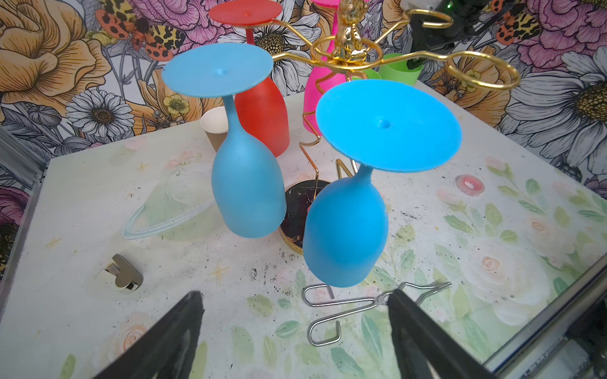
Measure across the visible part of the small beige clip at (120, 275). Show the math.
Physical span ≈ 5.8 cm
Edges: (108, 265), (136, 289)
Span in the image = sqrt((136 - 108)^2 + (289 - 265)^2) = 37 px
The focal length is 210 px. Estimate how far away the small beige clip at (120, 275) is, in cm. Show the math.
Depth = focal length * physical span / span in the image = 210 * 5.8 / 37 = 32.9 cm
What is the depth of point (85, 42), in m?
0.435
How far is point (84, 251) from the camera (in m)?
0.385
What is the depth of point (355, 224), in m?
0.164
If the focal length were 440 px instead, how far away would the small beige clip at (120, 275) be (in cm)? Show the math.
Depth = focal length * physical span / span in the image = 440 * 5.8 / 37 = 69.0 cm
